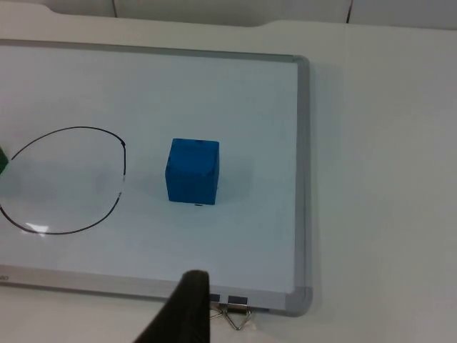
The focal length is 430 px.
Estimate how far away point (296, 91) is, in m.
0.585
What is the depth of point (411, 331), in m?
0.383
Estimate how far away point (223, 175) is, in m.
0.491
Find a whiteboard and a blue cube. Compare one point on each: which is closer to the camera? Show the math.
Whiteboard: at (93, 116), depth ≈ 55.8 cm
Blue cube: at (193, 166), depth ≈ 43.1 cm
Comparison: 43.1 < 55.8
Closer: blue cube
